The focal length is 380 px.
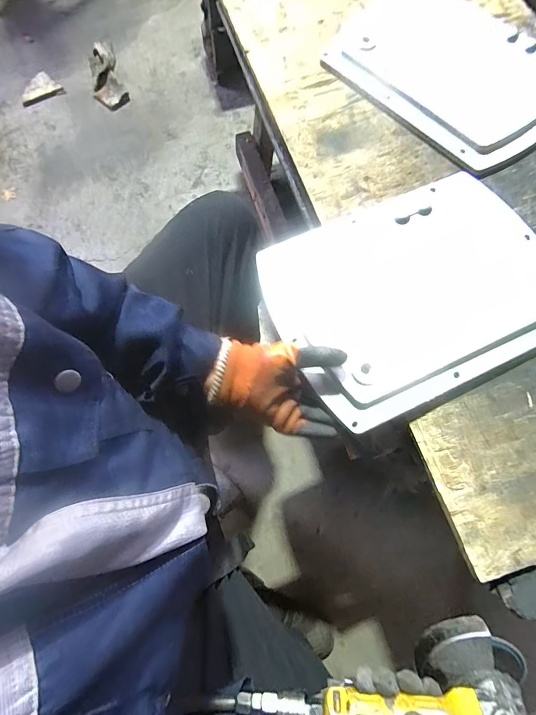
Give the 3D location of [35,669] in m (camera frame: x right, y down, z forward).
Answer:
(-0.103, 0.139, 0.154)

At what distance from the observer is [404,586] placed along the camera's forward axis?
779 millimetres

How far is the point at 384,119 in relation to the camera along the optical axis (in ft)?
1.995

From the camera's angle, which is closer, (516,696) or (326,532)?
(516,696)

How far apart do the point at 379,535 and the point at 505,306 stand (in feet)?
1.904

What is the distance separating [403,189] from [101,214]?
0.936 m

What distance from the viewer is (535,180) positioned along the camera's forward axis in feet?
1.845

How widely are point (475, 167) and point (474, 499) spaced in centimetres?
46.2

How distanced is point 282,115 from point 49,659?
695mm

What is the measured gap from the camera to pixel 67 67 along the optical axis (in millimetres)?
1331

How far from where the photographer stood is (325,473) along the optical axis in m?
0.866

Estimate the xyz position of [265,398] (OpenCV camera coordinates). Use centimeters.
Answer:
(-0.2, 4.8, 40.8)

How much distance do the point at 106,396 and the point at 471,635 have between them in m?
0.382

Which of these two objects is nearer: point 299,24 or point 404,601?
point 299,24

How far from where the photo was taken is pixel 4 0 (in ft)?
4.945

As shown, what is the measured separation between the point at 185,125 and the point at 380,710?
1.425 m

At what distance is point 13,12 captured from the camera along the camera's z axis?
4.819ft

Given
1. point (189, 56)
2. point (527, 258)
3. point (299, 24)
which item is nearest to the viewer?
point (527, 258)

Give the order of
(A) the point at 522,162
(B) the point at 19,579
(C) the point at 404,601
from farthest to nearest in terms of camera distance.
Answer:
(C) the point at 404,601, (A) the point at 522,162, (B) the point at 19,579

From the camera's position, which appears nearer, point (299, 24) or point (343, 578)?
point (299, 24)

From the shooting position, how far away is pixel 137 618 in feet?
0.631

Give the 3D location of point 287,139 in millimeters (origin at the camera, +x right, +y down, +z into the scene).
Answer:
(30, -329, 605)

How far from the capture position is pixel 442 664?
0.332 m
